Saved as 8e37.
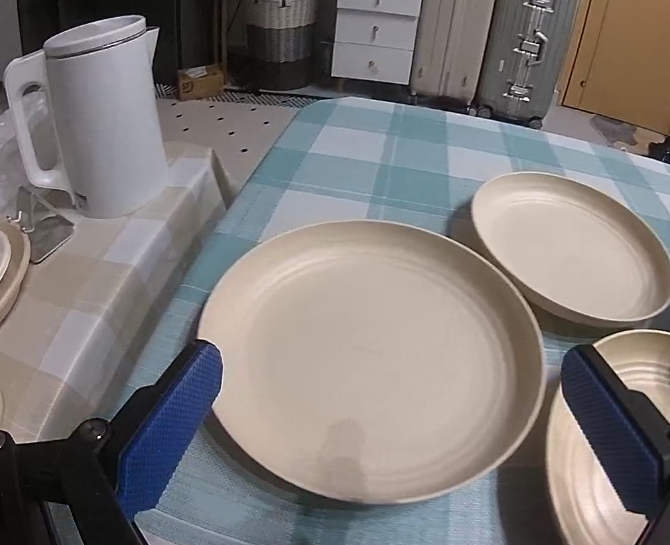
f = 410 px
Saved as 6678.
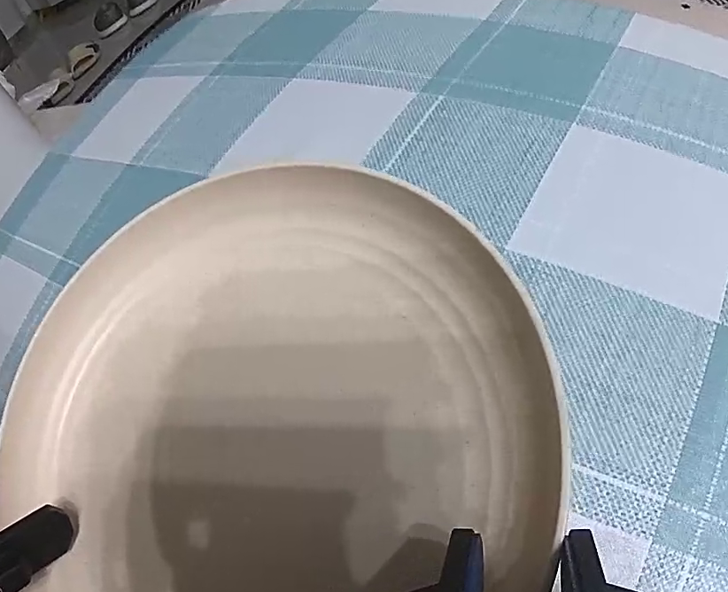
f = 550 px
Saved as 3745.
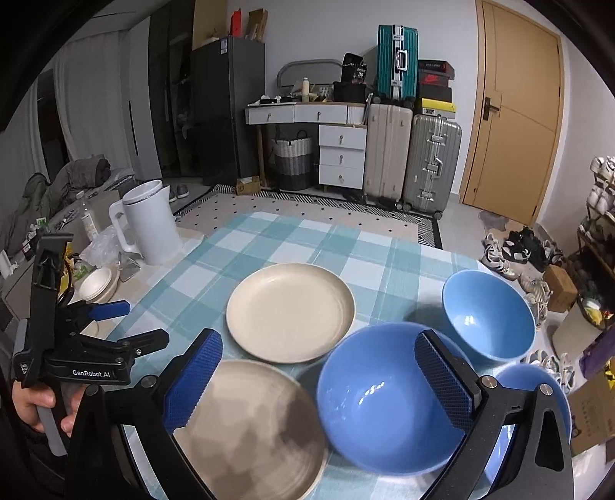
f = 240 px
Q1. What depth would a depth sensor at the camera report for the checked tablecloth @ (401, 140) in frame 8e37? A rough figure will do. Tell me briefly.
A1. 20 inches from the camera.

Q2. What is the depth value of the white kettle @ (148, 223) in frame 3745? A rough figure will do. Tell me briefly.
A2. About 22 inches from the camera.

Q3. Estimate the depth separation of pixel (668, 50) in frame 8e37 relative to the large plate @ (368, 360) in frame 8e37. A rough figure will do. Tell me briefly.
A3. Around 57 inches, I think.

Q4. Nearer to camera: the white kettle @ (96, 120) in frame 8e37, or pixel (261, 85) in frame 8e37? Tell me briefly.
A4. The white kettle @ (96, 120) in frame 8e37 is closer to the camera.

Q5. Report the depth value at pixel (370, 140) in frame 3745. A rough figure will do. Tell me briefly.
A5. It's about 62 inches away.

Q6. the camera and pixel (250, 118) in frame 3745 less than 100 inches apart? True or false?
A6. True.

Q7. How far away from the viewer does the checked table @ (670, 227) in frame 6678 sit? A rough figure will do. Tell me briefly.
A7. Around 7 inches.

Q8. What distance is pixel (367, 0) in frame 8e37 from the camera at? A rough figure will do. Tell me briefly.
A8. It's about 62 inches away.

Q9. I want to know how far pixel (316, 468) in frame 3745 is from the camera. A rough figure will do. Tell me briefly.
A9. The camera is 7 inches from pixel (316, 468) in frame 3745.

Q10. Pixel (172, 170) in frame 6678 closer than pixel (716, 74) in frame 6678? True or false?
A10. False.

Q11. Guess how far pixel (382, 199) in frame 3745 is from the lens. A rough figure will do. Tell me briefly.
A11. It's about 73 inches away.

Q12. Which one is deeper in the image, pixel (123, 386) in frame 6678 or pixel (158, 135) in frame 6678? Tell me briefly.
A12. Pixel (158, 135) in frame 6678 lies farther out.

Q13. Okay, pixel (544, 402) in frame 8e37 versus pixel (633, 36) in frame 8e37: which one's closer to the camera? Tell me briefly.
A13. It's pixel (544, 402) in frame 8e37.

